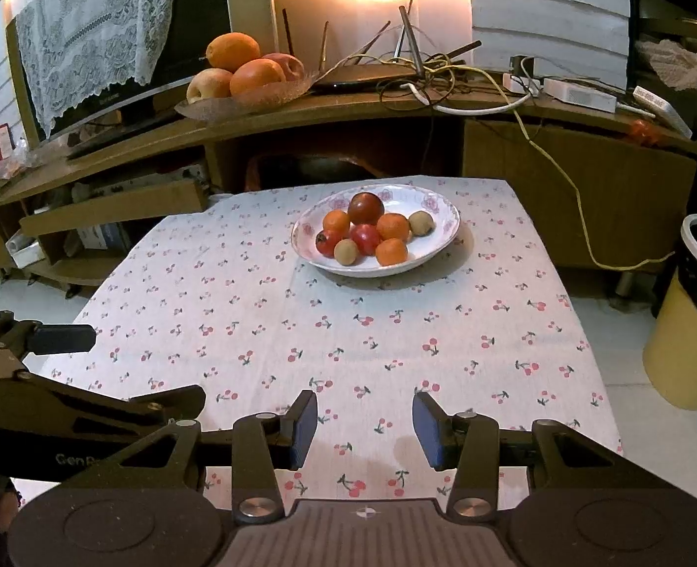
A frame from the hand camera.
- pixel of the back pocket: not found
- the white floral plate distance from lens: 39.9 centimetres
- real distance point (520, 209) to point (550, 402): 29.4 centimetres
